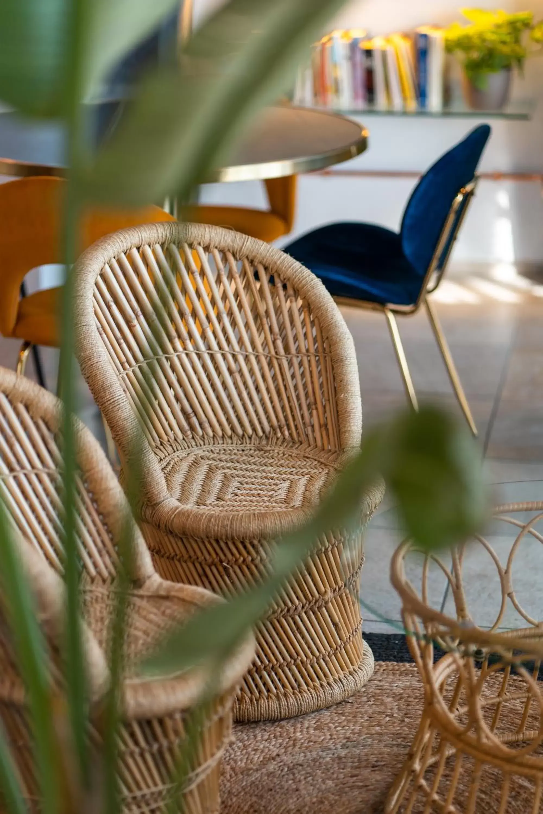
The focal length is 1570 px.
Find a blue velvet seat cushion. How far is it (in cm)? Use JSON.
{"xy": [358, 262], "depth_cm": 488.5}
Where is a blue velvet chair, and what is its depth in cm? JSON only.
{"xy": [401, 254], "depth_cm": 496.1}
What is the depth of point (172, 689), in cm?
273.8
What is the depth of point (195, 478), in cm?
352.0
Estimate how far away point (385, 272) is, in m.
4.813
